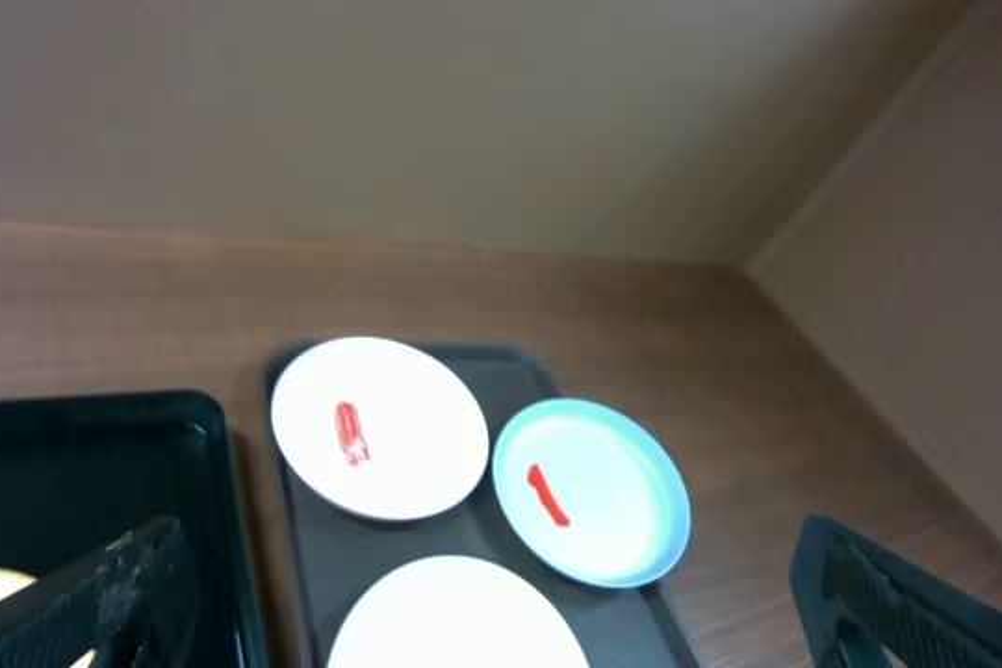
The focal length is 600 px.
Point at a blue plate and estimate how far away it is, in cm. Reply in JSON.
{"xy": [592, 494], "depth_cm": 55.5}
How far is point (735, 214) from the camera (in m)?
0.942
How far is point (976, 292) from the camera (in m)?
0.801
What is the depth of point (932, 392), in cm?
84.7
